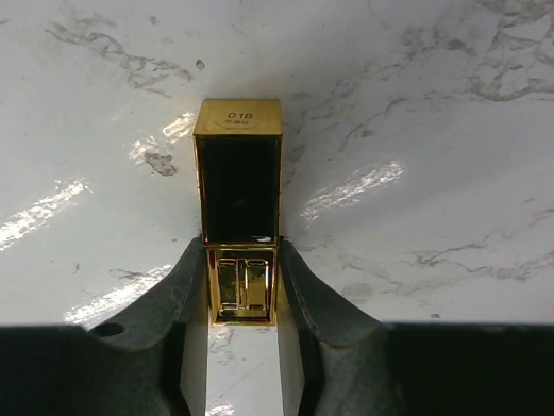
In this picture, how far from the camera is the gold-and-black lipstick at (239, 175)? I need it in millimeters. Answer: 113 millimeters
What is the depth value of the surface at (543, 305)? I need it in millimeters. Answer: 178 millimeters
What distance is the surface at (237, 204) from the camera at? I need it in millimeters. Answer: 119 millimeters
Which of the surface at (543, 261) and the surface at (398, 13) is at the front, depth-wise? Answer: the surface at (398, 13)
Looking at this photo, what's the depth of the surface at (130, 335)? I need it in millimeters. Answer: 69 millimeters
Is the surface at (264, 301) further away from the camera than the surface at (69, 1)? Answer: yep
